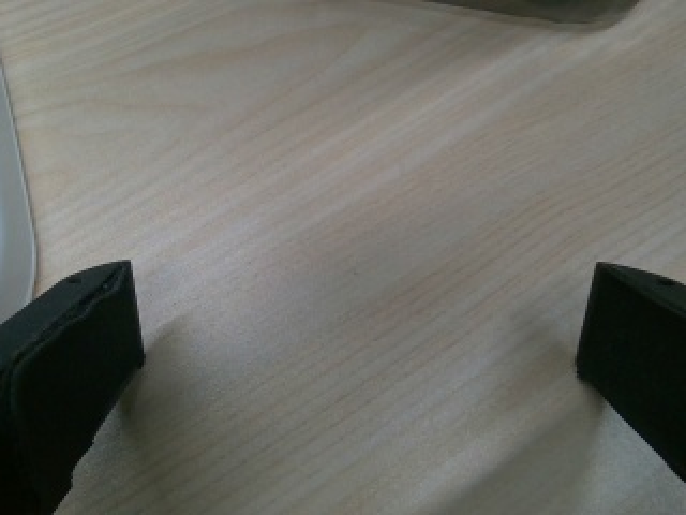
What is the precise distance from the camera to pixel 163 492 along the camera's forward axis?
89 mm

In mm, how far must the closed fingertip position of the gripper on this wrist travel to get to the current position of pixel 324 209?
22

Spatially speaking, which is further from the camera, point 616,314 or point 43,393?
point 616,314

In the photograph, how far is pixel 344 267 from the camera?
0.365ft

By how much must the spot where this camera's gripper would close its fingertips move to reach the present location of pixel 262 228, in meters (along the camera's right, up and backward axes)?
(-0.023, 0.015, -0.001)

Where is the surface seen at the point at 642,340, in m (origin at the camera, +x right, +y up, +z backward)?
(0.048, -0.013, -0.077)

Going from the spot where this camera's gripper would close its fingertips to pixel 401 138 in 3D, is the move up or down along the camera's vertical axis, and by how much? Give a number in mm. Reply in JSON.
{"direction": "up", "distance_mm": 40}

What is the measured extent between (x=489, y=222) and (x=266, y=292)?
0.058 m

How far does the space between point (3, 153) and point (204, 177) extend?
0.180 feet

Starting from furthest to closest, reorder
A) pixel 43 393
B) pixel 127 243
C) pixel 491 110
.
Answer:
1. pixel 491 110
2. pixel 127 243
3. pixel 43 393

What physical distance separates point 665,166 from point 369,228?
0.267 feet

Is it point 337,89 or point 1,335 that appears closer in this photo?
point 1,335

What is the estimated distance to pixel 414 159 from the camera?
4.94 inches

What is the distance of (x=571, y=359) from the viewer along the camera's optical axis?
0.104 m

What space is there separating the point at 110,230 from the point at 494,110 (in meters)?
0.109

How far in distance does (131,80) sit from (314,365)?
0.101 meters

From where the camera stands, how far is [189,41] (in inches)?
5.60

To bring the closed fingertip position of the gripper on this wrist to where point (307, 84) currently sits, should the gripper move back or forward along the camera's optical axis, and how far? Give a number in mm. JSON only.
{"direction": "forward", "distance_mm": 22}

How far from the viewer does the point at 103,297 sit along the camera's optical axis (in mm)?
72

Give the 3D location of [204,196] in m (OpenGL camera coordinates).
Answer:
(-0.036, 0.016, -0.118)

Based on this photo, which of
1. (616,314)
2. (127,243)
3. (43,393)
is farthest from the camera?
(127,243)

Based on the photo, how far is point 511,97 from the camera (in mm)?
136

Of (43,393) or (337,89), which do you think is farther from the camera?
(337,89)

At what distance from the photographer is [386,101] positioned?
13.4cm

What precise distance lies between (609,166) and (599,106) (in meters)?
0.021

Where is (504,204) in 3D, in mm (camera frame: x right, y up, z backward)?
(41, 13, -120)

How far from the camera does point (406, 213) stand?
11.8 centimetres
